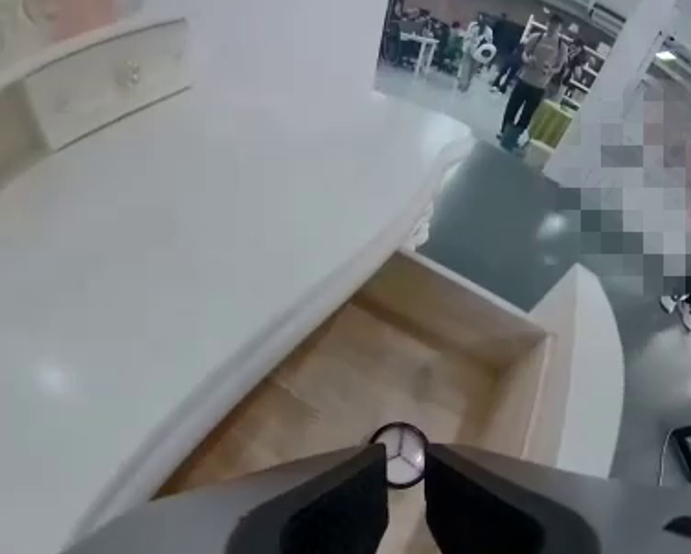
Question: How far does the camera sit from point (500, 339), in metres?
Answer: Depth: 0.200 metres.

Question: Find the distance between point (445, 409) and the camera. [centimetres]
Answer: Point (445, 409) sits about 20.0 centimetres away.

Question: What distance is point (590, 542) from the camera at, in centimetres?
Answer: The camera is 2.5 centimetres from point (590, 542).

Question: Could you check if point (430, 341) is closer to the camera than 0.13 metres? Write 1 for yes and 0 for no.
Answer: 0

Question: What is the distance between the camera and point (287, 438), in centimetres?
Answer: About 19.0 centimetres.

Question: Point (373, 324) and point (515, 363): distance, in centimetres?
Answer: approx 13.2 centimetres

